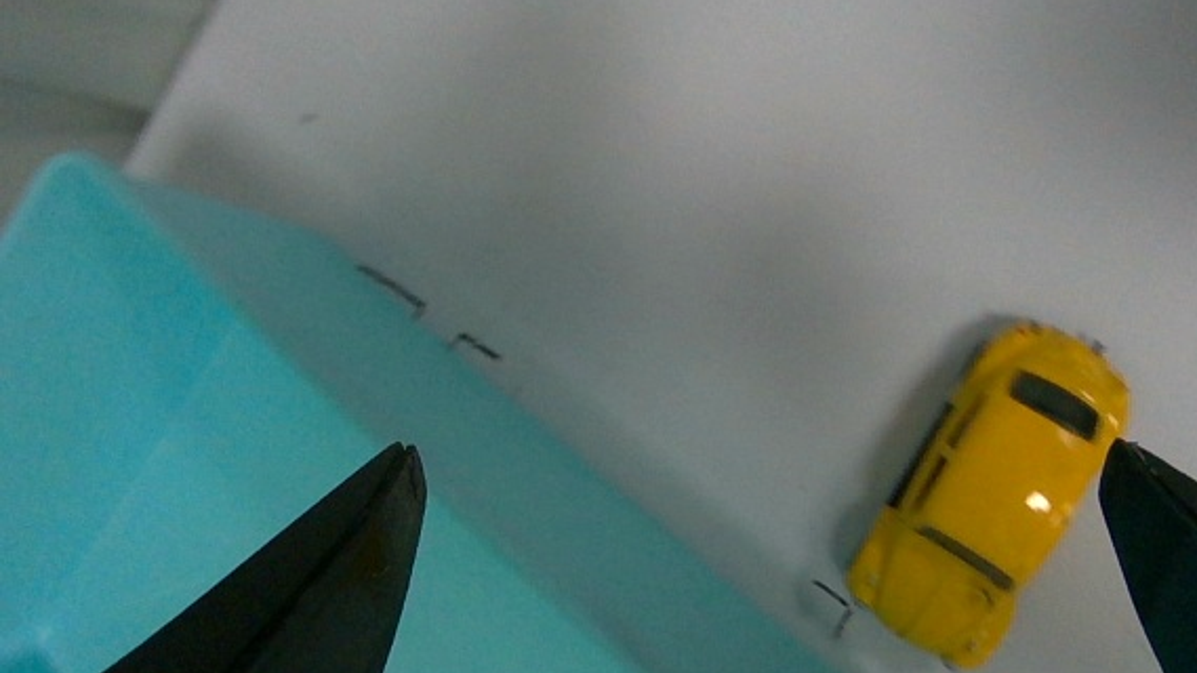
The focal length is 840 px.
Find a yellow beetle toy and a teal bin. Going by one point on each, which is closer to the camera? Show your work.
Yellow beetle toy: pixel (996, 491), depth ~ 22.4 cm
Teal bin: pixel (190, 451), depth ~ 35.9 cm
Depths: 22.4 < 35.9
Closer to the camera: yellow beetle toy
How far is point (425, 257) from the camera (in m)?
0.337
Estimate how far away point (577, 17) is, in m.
0.327
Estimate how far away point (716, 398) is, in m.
0.299
